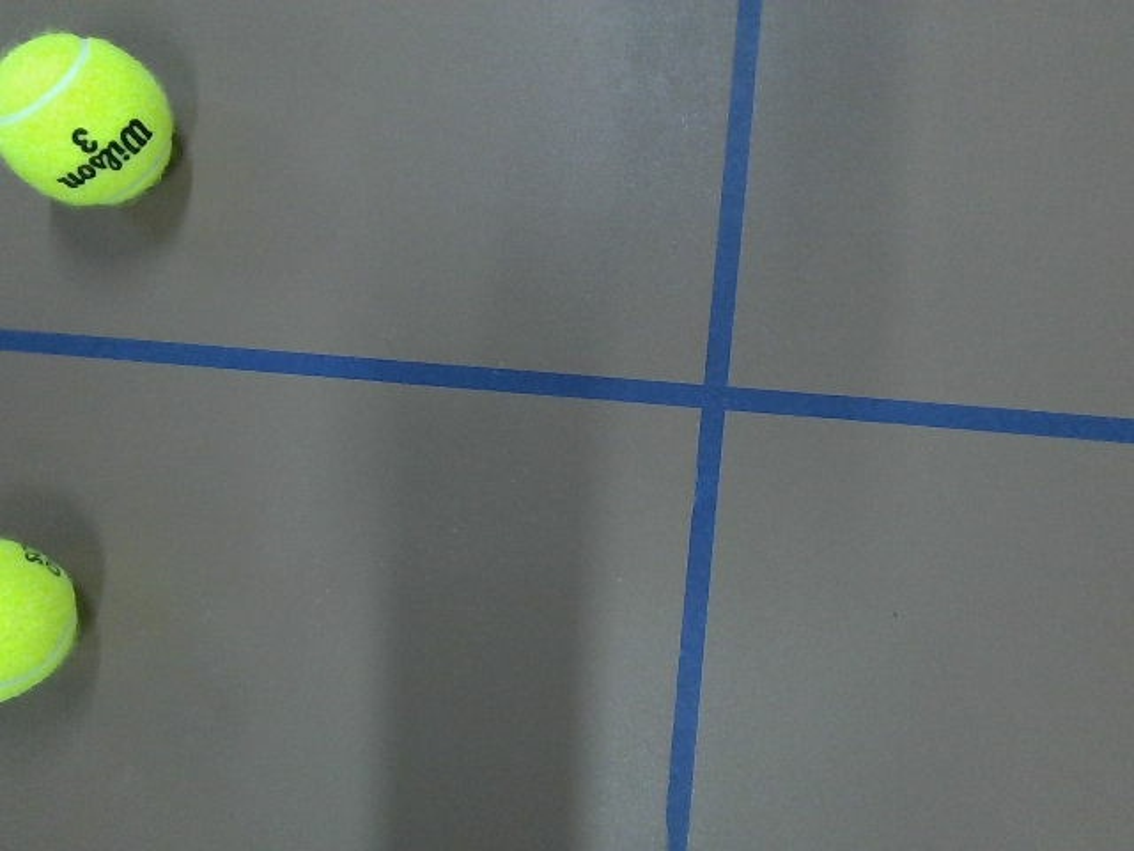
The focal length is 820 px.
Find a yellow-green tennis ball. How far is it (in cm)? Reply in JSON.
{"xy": [84, 110], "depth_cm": 32.0}
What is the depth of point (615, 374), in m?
0.358
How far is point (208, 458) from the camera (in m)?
0.373
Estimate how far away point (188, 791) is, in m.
0.371
